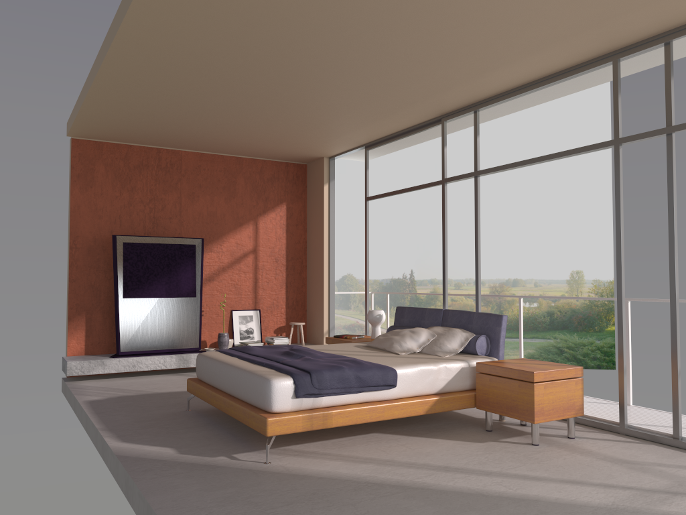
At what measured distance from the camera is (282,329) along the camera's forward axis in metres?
9.30

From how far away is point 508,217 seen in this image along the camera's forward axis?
2512 centimetres

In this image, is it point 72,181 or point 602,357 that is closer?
point 72,181

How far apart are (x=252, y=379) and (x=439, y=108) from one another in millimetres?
3769

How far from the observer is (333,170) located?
9175 mm

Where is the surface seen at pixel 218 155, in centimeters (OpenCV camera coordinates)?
(-187, -152, 887)

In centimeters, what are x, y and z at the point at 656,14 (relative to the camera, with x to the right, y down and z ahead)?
(225, -174, 427)

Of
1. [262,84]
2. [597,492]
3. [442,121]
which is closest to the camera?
[597,492]

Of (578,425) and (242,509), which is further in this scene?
(578,425)

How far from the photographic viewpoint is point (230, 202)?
894 centimetres

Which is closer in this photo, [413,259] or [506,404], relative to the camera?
[506,404]

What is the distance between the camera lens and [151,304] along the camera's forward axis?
7.88 meters

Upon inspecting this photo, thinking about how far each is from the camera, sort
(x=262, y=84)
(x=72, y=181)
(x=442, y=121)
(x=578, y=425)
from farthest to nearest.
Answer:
(x=72, y=181) → (x=442, y=121) → (x=262, y=84) → (x=578, y=425)

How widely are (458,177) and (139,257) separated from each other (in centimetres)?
426

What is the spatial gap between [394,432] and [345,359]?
0.72 meters

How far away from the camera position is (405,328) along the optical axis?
635 cm

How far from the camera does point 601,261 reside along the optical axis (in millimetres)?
24446

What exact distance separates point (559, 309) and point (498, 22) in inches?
868

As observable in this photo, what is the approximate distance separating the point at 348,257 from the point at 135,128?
1900cm

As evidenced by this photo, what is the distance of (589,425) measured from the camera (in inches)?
200

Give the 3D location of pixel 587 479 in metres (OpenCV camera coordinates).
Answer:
(1.54, 1.39, 3.73)

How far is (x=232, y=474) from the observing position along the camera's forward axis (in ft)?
12.6

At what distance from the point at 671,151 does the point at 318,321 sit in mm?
5741
